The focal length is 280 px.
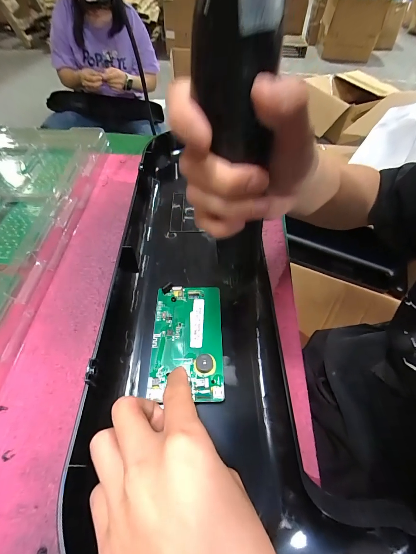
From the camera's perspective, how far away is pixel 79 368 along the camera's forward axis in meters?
0.23

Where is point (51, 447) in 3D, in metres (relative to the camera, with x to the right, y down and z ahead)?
(-0.111, 0.122, 0.200)

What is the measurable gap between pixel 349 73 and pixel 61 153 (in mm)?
2472

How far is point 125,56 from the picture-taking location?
1268mm

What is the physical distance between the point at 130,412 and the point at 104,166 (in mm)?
363

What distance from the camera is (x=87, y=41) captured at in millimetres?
1211

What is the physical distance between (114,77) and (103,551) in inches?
56.72

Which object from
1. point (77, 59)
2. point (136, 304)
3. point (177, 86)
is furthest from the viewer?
point (77, 59)

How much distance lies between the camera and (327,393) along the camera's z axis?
0.39 meters

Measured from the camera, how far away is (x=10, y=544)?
0.556 ft

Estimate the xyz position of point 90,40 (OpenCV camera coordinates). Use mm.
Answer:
(-507, -1020, 1208)

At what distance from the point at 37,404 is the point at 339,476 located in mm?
331

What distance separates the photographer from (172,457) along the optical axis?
130mm

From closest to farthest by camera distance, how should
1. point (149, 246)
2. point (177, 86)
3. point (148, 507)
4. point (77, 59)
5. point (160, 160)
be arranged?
point (148, 507) < point (177, 86) < point (149, 246) < point (160, 160) < point (77, 59)

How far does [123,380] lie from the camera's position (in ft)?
0.75

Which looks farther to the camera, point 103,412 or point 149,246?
point 149,246

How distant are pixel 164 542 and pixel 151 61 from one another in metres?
1.62

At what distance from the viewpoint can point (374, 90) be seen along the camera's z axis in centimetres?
204.2

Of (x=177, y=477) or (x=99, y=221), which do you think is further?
(x=99, y=221)

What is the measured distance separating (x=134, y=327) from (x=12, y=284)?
0.13m

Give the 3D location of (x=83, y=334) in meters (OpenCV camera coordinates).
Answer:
(-0.113, 0.052, 0.254)

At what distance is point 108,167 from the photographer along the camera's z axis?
1.343 ft

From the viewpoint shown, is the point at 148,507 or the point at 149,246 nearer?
the point at 148,507
